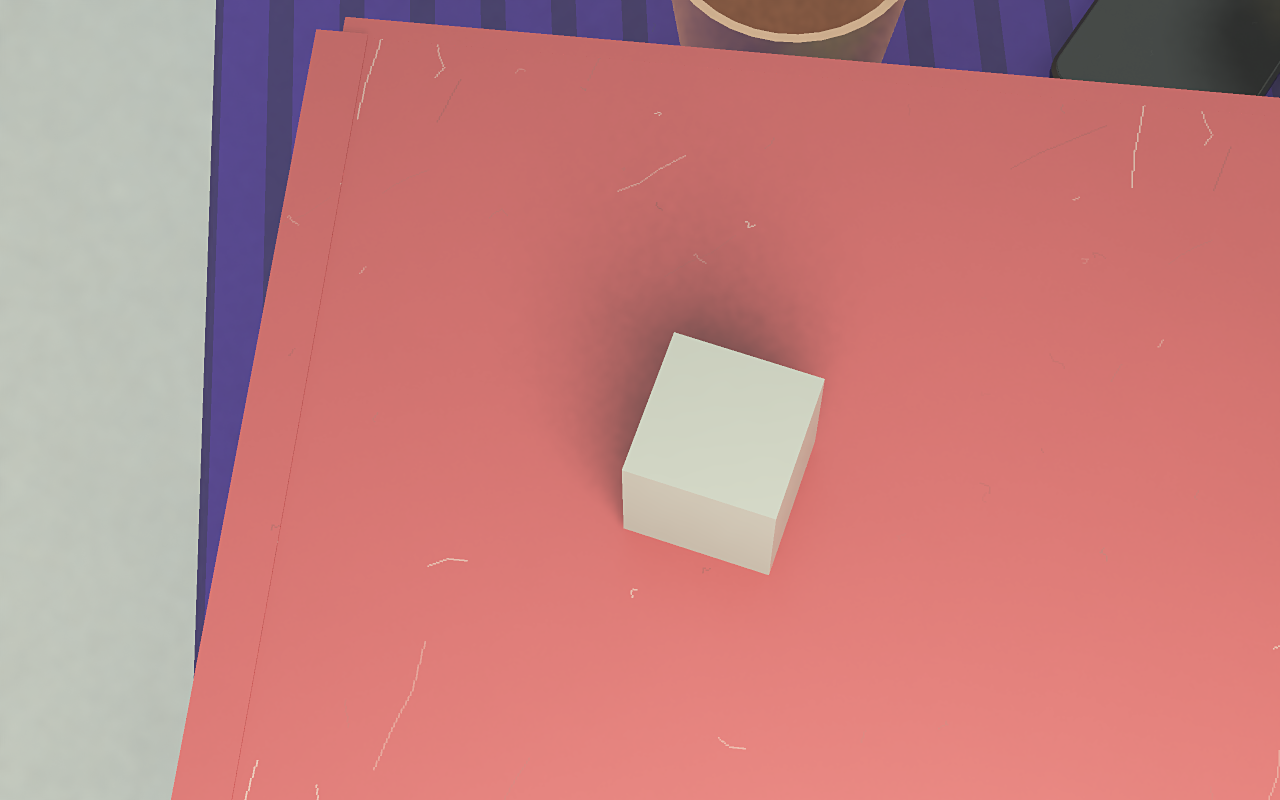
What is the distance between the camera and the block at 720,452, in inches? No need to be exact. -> 15
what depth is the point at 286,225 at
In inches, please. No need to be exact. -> 16
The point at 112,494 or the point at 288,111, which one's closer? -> point at 288,111
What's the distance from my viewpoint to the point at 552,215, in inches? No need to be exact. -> 16
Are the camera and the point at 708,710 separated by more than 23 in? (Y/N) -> N
